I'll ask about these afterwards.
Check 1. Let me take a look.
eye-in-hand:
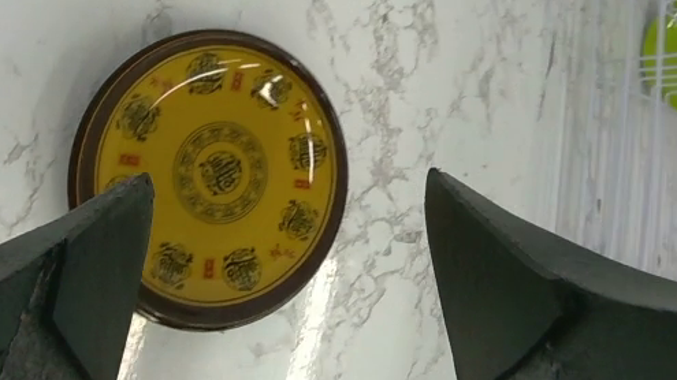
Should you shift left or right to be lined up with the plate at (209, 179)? Left.
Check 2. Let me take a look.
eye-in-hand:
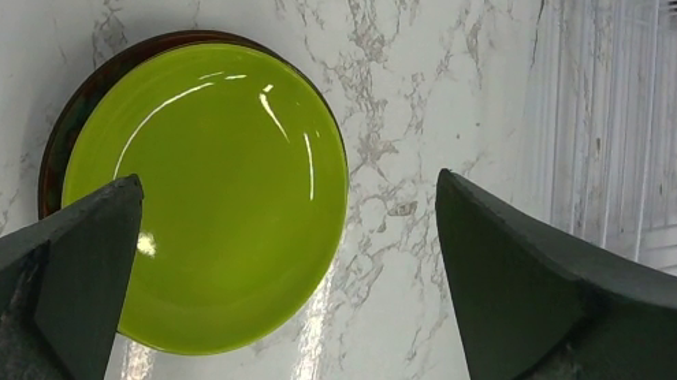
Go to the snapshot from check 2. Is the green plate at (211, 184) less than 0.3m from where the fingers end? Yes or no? Yes.
